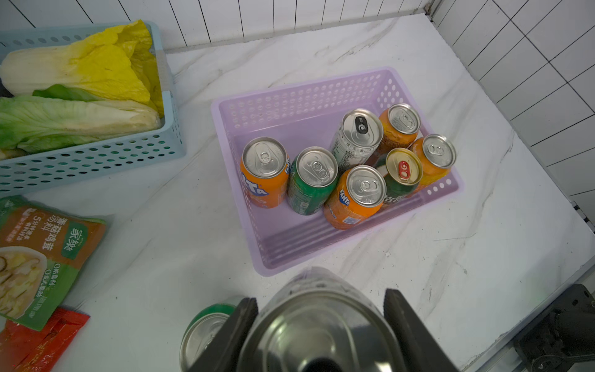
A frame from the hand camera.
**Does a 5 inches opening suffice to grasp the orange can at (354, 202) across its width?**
yes

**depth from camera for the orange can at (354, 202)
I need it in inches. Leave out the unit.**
10.0

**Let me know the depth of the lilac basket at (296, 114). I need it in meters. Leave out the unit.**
0.400

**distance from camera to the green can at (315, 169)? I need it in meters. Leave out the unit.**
0.261

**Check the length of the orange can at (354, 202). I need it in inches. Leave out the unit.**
4.1

